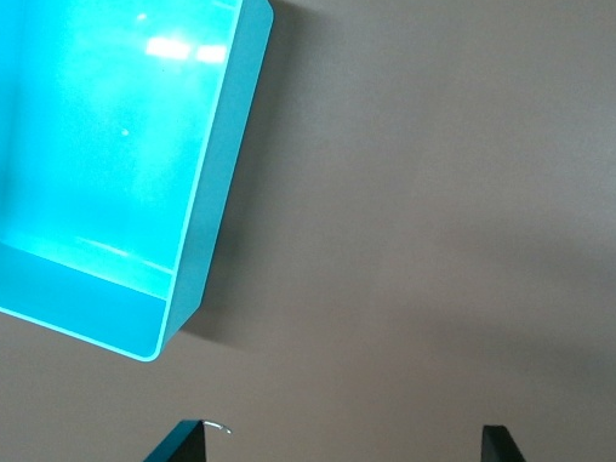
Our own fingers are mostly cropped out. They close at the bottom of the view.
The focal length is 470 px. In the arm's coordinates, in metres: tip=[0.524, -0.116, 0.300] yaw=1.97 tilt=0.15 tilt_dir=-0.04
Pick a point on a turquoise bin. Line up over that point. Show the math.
Turquoise bin: pixel (120, 79)
Spot straight below the gripper: (382, 268)
Offset right in the image ≈ -0.243 m
Offset up in the image ≈ 0.182 m
Image right, in the arm's axes = (cos(yaw), sin(yaw)) = (cos(1.97), sin(1.97)) = (-0.389, 0.921)
Image up, in the arm's axes = (-sin(yaw), cos(yaw)) = (-0.921, -0.389)
Move = offset right · image right + offset up · image up = -0.243 · (-0.389, 0.921) + 0.182 · (-0.921, -0.389) = (-0.073, -0.295) m
New position = tip + move = (0.524, -0.116) + (-0.073, -0.295) = (0.451, -0.411) m
Distance to move = √((-0.073)² + (-0.295)²) = 0.304 m
Lined up already (within 0.02 m)? 0.304 ≥ 0.02, so no
